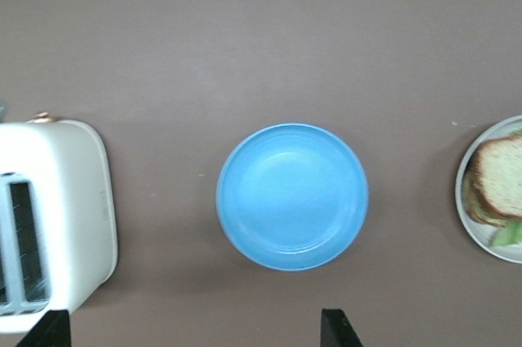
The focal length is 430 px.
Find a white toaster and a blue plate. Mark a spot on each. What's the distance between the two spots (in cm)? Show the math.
White toaster: at (26, 199), depth ≈ 46.1 cm
Blue plate: at (292, 194), depth ≈ 58.4 cm
Offset across the image ≈ 30.8 cm
Depth offset = 58.4 - 46.1 = 12.3 cm
Straight-line distance = √(offset across the image² + depth offset²) = √(30.8² + 12.3²) = 33.2 cm
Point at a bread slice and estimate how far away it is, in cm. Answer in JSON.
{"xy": [521, 172], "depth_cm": 52.9}
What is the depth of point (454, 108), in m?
0.577
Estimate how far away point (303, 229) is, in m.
0.586
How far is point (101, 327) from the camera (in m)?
0.611
